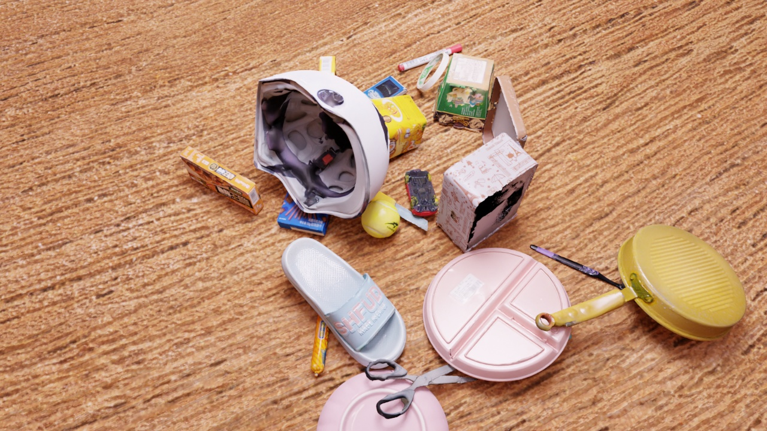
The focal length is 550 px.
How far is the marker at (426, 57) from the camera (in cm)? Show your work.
Edges: (398, 68), (462, 46)
True size across the view ≈ 14.2 cm
Size in pixels = √((462 − 398)² + (68 − 46)²) = 68 px
Depth = focal length × true size ÷ size in pixels = 550 × 14.2 ÷ 68 = 114.9 cm
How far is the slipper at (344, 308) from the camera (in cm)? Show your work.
Edges: (297, 239), (395, 359)
True size across the view ≈ 24.0 cm
Size in pixels = √((395 − 297)² + (359 − 239)²) = 155 px
Depth = focal length × true size ÷ size in pixels = 550 × 24.0 ÷ 155 = 85.2 cm
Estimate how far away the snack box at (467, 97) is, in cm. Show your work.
Edges: (473, 56), (456, 128)
True size across the view ≈ 14.1 cm
Size in pixels = √((473 − 456)² + (128 − 56)²) = 74 px
Depth = focal length × true size ÷ size in pixels = 550 × 14.1 ÷ 74 = 104.8 cm
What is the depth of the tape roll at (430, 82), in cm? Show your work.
Edges: (446, 52), (418, 90)
True size across the view ≈ 9.3 cm
Size in pixels = √((446 − 418)² + (90 − 52)²) = 47 px
Depth = focal length × true size ÷ size in pixels = 550 × 9.3 ÷ 47 = 108.8 cm
